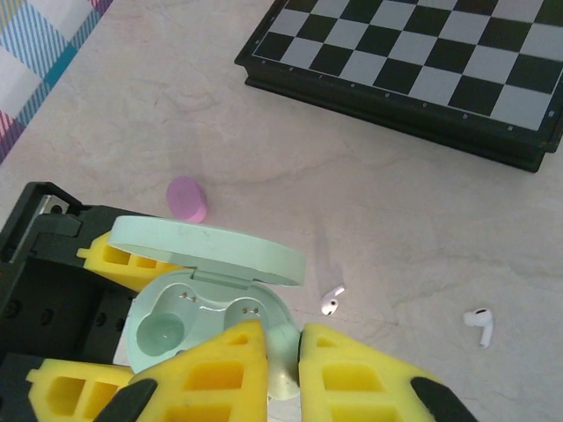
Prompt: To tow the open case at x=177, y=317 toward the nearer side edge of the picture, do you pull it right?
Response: no

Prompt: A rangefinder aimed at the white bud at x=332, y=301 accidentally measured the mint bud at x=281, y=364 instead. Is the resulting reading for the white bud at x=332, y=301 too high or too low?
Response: too low

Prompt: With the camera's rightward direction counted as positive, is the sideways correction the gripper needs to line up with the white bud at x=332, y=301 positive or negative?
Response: positive

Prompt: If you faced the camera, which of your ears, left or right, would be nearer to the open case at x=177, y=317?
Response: right

